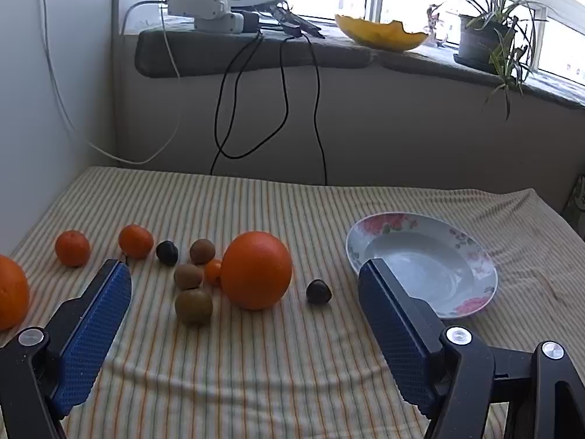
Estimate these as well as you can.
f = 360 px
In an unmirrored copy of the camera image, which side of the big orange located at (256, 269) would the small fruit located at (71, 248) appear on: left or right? Left.
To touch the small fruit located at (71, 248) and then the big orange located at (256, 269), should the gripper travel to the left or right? Right.
